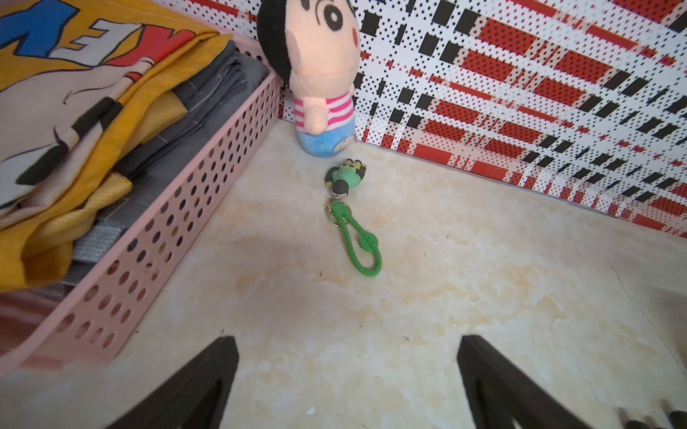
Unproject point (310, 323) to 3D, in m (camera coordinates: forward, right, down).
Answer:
(0.217, -0.033, 0.095)

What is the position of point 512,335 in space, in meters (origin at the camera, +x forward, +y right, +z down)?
(0.263, 0.180, 0.127)

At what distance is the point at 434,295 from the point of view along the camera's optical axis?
10.45 inches

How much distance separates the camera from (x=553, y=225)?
1.292 feet

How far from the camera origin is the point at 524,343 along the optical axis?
0.261 m

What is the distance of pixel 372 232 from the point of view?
29.1cm

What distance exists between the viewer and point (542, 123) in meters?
0.388

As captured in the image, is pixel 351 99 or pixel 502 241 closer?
pixel 351 99

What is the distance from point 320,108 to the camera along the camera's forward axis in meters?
0.273

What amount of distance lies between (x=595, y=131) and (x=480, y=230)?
0.861 feet

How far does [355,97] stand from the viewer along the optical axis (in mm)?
380

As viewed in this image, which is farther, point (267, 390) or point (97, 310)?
point (267, 390)

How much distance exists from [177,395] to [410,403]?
0.199 m

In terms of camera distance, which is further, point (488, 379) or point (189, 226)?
point (189, 226)

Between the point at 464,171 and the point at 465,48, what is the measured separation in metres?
0.209

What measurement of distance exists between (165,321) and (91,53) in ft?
0.735

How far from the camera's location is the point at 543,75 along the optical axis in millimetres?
333

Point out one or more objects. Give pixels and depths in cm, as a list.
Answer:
- green keychain (357, 230): 27.9 cm
- plush doll (316, 74): 23.9 cm
